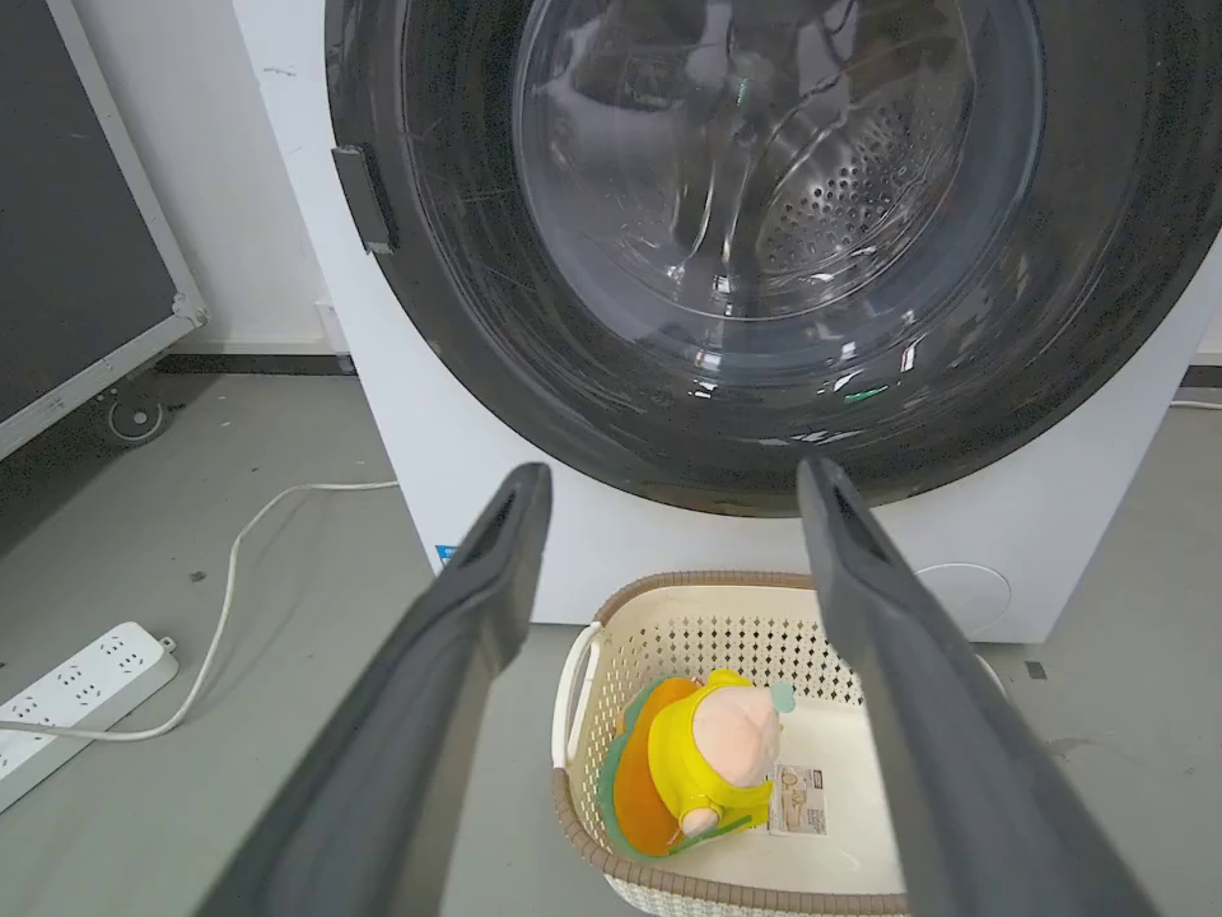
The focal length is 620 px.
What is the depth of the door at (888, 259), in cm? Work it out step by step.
Actual size ≈ 47.5 cm
Endpoints: (377, 259), (1202, 259)
Size in pixels = 1202 − 377 = 825 px
Distance = focal length × actual size ÷ size in pixels = 620 × 47.5 ÷ 825 = 35.7 cm
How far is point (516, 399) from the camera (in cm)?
43.2
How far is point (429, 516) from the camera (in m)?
0.561
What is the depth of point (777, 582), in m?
0.529
